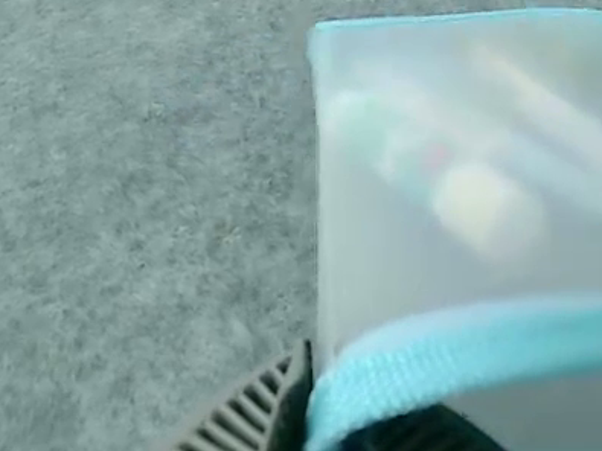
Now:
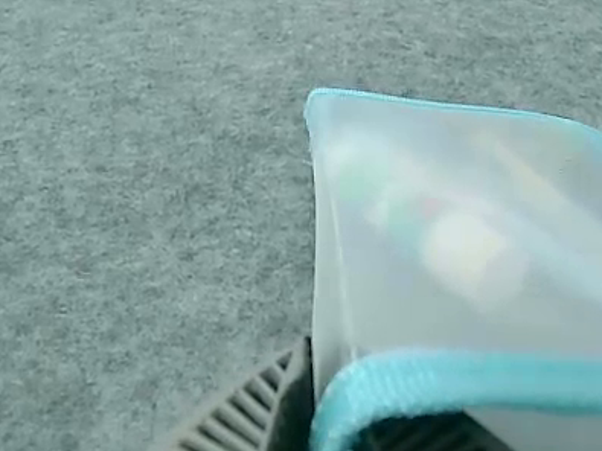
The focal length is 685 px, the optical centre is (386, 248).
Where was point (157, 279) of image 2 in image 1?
[111, 277]
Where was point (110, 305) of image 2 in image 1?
[71, 314]
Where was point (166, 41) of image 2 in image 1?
[74, 39]
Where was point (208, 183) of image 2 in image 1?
[142, 170]
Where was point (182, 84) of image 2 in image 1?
[98, 78]
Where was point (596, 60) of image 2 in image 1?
out of view
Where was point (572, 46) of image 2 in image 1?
out of view
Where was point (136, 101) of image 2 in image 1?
[56, 107]
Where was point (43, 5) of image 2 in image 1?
out of view
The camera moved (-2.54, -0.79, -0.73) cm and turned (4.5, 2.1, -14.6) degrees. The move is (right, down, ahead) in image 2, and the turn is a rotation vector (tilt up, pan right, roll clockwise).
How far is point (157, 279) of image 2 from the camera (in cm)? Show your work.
Match in image 1: (111, 277)
Lens distortion: small
Corrected for the turn = (111, 277) rotated by (-4.5, -2.1, 14.6) degrees = (76, 256)
Shift in x = 76 − 157 = -81 px
Pixels from centre = 76 − 386 = -310 px
Depth = (focal length × move right − pixels from centre × move ahead) / shift = (685 × (-2.54) − (-310) × (-0.73)) / (-81) = (-1739.9 − 226.3) / (-81) = -1966.2 / (-81) = 24.3 cm
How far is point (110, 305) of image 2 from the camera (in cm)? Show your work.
Match in image 1: (71, 314)
Lens distortion: small
Corrected for the turn = (71, 314) rotated by (-4.5, -2.1, 14.6) degrees = (25, 283)
Shift in x = 25 − 110 = -85 px
Pixels from centre = 25 − 386 = -361 px
Depth = (focal length × move right − pixels from centre × move ahead) / shift = (685 × (-2.54) − (-361) × (-0.73)) / (-85) = (-1739.9 − 263.53) / (-85) = -2003.43 / (-85) = 23.6 cm
